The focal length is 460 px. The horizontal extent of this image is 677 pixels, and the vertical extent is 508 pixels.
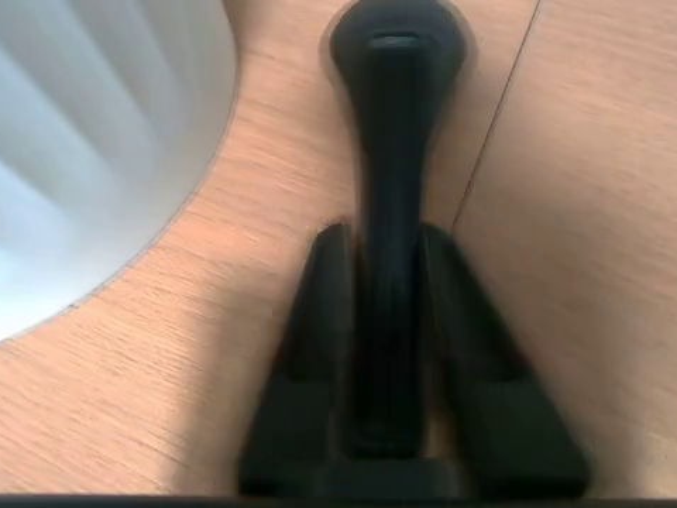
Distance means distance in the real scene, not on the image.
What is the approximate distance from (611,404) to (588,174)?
6.9 centimetres

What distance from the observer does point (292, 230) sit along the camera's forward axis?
0.131m

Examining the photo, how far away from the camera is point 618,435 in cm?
11.6

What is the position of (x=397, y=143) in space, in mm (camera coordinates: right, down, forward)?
(16, -30, 123)

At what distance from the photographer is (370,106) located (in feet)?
0.415

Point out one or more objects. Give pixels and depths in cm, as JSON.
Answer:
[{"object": "black-handled utensil", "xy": [387, 112], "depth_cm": 12.5}]

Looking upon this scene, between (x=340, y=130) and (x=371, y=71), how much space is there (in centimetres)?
2.0

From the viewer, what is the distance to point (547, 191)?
0.141 metres

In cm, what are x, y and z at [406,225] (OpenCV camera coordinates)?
(1.7, -0.7, 11.7)

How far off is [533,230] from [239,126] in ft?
0.310

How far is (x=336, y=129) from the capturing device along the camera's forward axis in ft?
0.462

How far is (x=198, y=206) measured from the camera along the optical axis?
13.4 centimetres

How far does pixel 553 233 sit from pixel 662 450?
63 mm

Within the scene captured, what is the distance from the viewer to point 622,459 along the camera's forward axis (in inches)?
4.53

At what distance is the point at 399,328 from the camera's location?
0.364 ft
